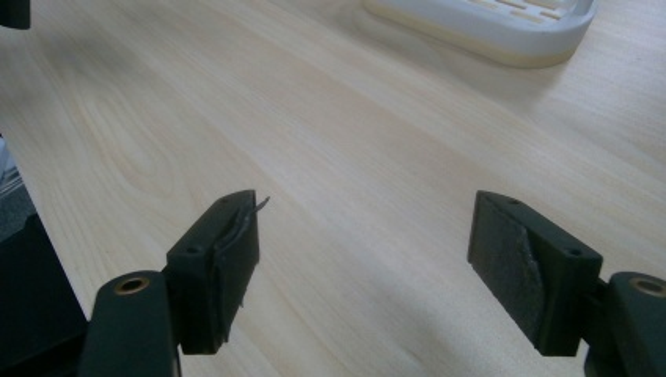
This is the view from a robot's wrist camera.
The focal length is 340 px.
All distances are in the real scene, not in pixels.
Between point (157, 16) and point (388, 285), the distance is 0.309m.
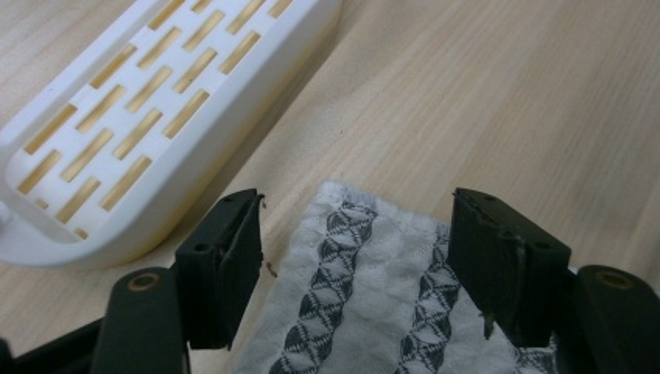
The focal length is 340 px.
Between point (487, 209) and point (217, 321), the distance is 0.066m.
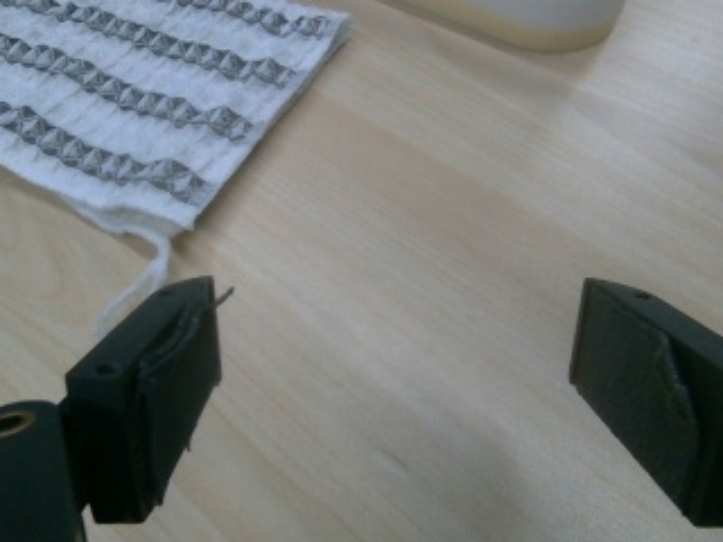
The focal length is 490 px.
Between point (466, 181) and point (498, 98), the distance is 0.047m.
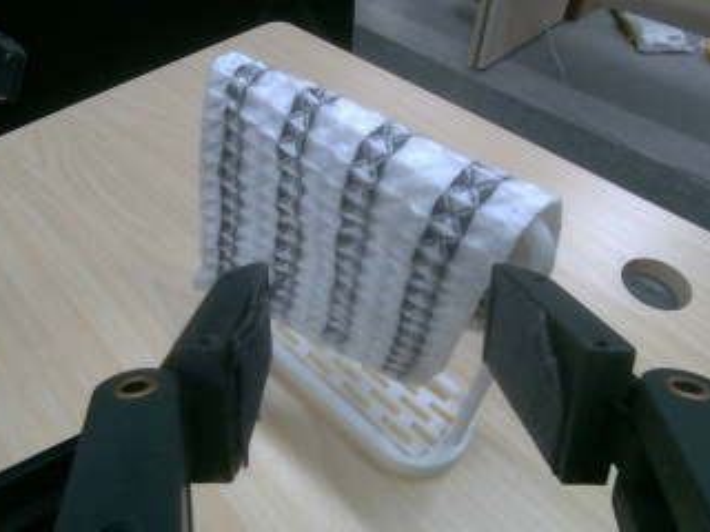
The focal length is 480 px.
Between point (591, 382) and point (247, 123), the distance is 0.159m.
